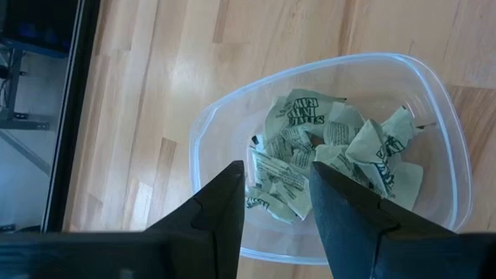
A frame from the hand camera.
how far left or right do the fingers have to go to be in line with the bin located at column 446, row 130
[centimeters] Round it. Right 9 centimeters
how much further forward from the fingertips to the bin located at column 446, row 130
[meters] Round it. Around 0.04 meters
